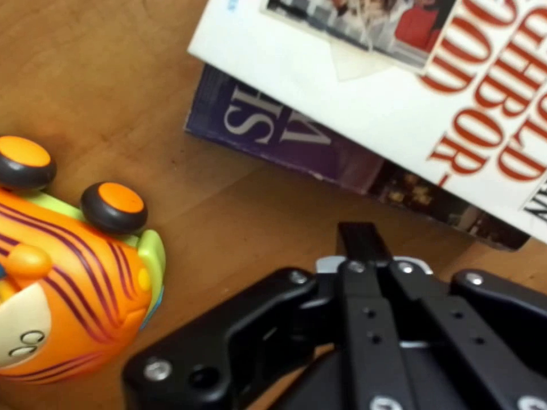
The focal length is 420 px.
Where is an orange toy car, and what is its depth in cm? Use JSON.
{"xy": [38, 271], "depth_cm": 15.2}
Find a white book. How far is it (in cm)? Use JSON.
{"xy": [481, 89], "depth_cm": 15.0}
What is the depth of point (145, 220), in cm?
19.2
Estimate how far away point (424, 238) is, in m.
0.22
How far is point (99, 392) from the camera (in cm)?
8.0
